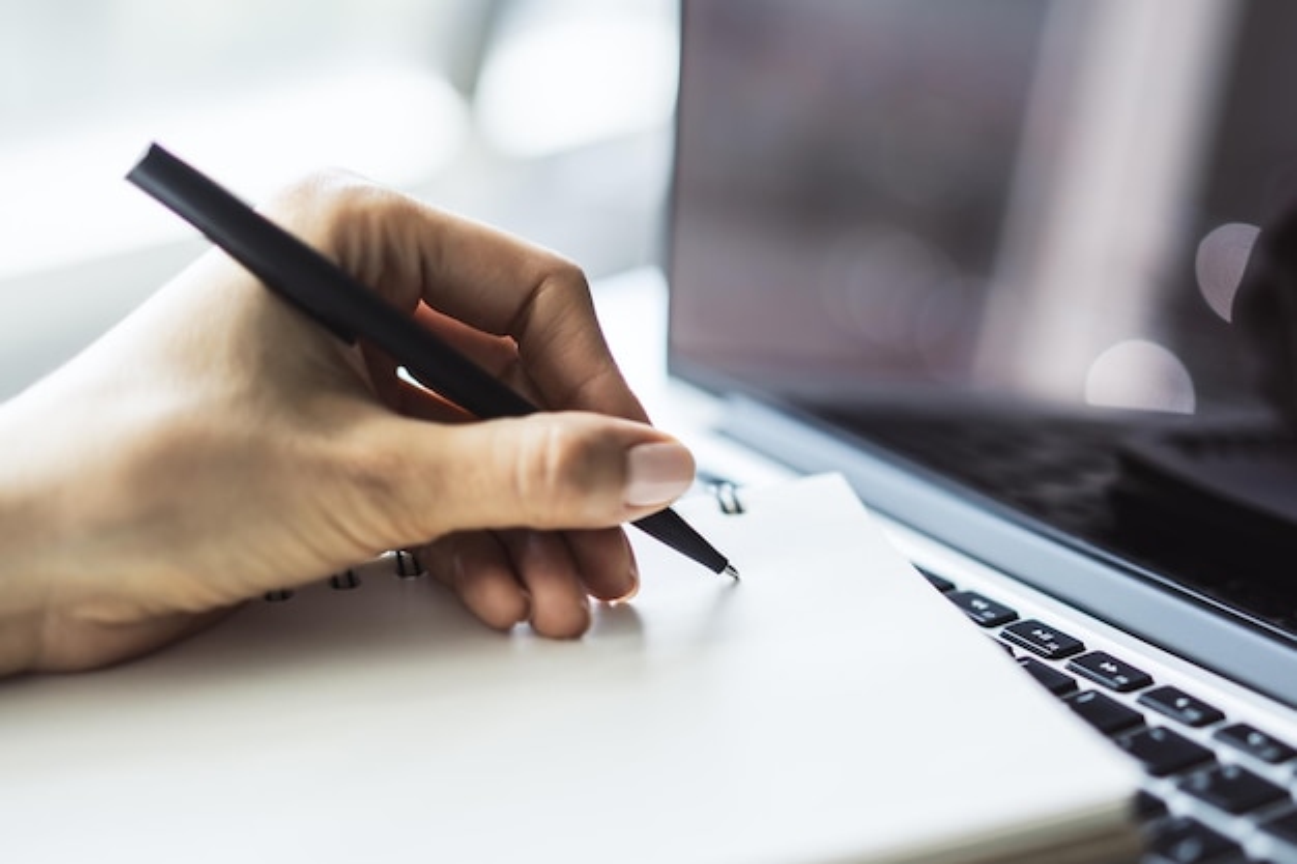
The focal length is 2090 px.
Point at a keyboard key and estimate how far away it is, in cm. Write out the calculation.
Position in the image: (1233, 788)
Edges: (1182, 784), (1287, 794)
Size in the image = √((1287 - 1182)² + (794 - 784)²) = 105 px
True size ≈ 1.7 cm
Distance = focal length × true size / size in the image = 2090 × 1.7 / 105 = 33.8 cm
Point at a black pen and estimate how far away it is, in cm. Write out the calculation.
Position in the image: (359, 311)
Edges: (139, 162), (736, 572)
Size in the image = √((736 - 139)² + (572 - 162)²) = 724 px
True size ≈ 12.2 cm
Distance = focal length × true size / size in the image = 2090 × 12.2 / 724 = 35.2 cm
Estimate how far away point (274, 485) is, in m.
0.346
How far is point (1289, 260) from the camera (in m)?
0.394
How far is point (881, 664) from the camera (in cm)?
34.4
